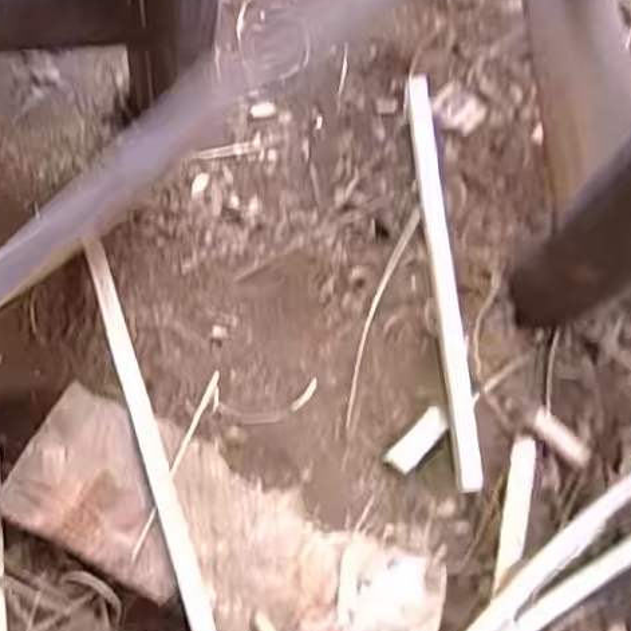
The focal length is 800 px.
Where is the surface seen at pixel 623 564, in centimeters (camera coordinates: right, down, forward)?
(21.0, 17.5, 60.8)

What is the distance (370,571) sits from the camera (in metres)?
0.555

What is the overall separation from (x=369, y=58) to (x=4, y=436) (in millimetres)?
445

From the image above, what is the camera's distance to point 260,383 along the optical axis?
2.016ft

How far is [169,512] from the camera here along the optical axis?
52.5 cm

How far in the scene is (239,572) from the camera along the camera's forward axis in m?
0.527

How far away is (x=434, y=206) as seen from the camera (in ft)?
2.241

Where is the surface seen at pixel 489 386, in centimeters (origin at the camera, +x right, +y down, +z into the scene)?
(12.5, 5.4, 63.5)

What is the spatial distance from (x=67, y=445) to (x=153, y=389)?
0.097 metres

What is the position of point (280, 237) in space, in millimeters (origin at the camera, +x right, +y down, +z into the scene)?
(-31, -62, 652)

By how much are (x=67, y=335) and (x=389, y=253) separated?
0.261 m

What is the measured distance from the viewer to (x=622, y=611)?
1.969 feet

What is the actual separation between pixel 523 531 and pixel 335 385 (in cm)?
16.6

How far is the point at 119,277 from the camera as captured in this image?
61.8 centimetres

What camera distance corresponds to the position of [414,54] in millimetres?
739

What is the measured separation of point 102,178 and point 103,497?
12.81 inches

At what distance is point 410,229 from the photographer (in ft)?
2.200
